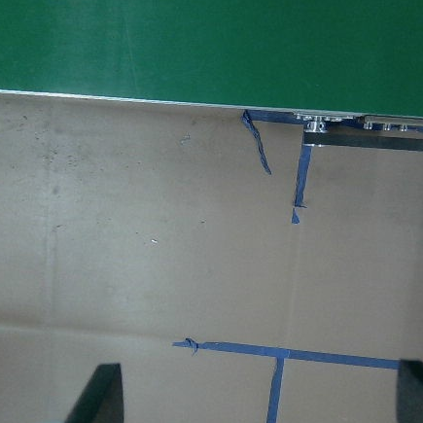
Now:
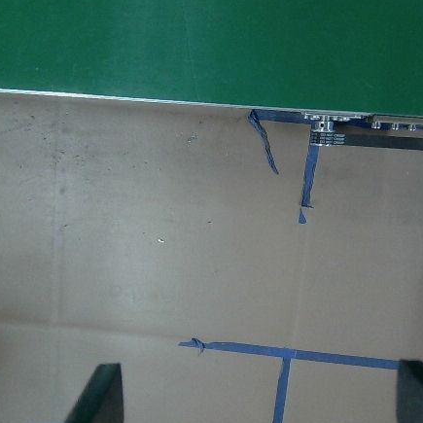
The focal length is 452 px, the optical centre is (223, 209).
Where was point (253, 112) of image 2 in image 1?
[246, 112]
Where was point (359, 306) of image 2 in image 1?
[352, 306]
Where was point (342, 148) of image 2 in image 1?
[335, 148]
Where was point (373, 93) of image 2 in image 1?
[365, 94]
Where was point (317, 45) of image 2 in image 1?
[309, 45]
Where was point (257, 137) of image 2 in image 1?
[250, 137]
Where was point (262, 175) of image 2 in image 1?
[255, 175]
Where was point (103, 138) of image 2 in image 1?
[96, 138]
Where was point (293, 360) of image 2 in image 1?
[286, 359]
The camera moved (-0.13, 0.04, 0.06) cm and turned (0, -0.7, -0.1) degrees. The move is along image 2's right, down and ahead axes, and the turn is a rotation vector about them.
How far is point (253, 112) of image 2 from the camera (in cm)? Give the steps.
Same point in image 1: (246, 112)
Lens distortion: small
Without the rotation = (246, 112) rotated by (0, 0.7, 0.1) degrees = (252, 112)
Shift in x = 252 - 253 = -1 px, too small to triangulate
Estimated depth: about 43.4 cm
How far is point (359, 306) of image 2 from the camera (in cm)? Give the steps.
Same point in image 1: (352, 306)
Lens distortion: small
Without the rotation = (352, 306) rotated by (0, 0.7, 0.1) degrees = (358, 307)
Shift in x = 358 - 359 = -1 px, too small to triangulate
Estimated depth: about 45.7 cm
